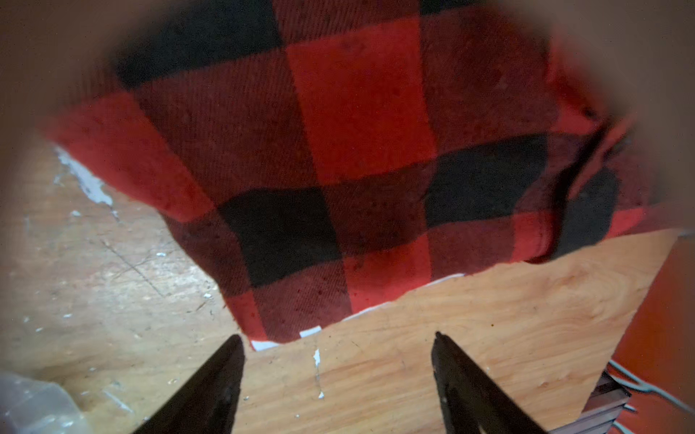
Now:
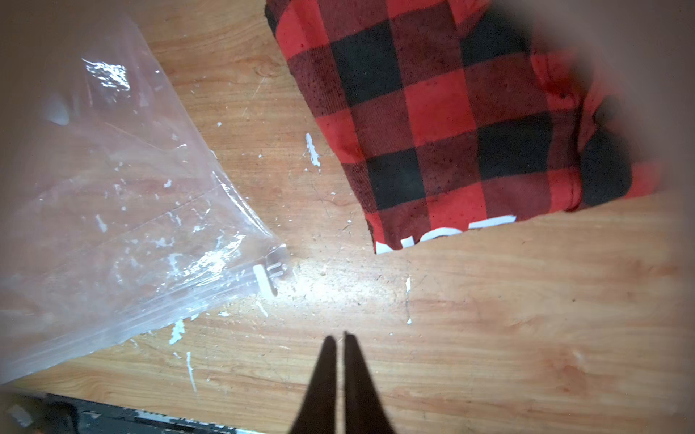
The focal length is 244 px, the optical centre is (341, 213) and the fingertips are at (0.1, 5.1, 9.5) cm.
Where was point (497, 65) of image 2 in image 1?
[487, 27]
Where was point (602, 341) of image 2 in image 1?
[506, 352]
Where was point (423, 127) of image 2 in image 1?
[336, 152]
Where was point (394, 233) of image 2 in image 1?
[287, 321]
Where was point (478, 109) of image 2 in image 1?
[440, 116]
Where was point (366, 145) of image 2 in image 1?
[211, 174]
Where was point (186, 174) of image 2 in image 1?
out of view
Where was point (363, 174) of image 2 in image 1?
[217, 233]
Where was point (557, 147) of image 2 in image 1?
[540, 188]
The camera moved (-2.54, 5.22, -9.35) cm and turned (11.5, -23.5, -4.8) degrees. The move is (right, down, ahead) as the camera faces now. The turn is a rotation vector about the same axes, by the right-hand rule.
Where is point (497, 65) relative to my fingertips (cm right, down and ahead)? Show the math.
In image 1: (487, 27)
Lens distortion: small
With the camera's turn undone = (487, 27) rotated by (-11.5, 23.5, 4.8) degrees = (658, 56)
Shift in x = 658 - 497 = 161 px
Pixels from centre = 658 - 341 = 317 px
Depth = (focal length * move right - pixels from centre * move ahead) / shift = (244 * (-2.54) - 317 * (-9.35)) / 161 = (-619.76 - (-2963.95)) / 161 = 2344.19 / 161 = 14.6 cm
Right of the camera ~ 9.4 cm
Down from the camera ~ -8.3 cm
Offset = (right, down, depth) - fingertips = (9.4, -8.3, 14.6) - (0.1, 5.1, 9.5) = (9.3, -13.4, 5.1) cm
Between the fingers? no
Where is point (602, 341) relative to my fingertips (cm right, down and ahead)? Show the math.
In image 1: (506, 352)
Lens distortion: small
With the camera's turn undone = (506, 352) rotated by (-11.5, 23.5, 4.8) degrees = (777, 583)
Shift in y = 583 - 341 = 242 px
Pixels from centre = 583 - 213 = 370 px
Depth = (focal length * move down - pixels from centre * move ahead) / shift = (244 * 5.22 - 370 * (-9.35)) / 242 = (1273.68 - (-3459.5)) / 242 = 4733.18 / 242 = 19.6 cm
Right of the camera ~ 21.1 cm
Down from the camera ~ 9.6 cm
Offset = (right, down, depth) - fingertips = (21.1, 9.6, 19.6) - (0.1, 5.1, 9.5) = (21.0, 4.5, 10.1) cm
Between the fingers? no
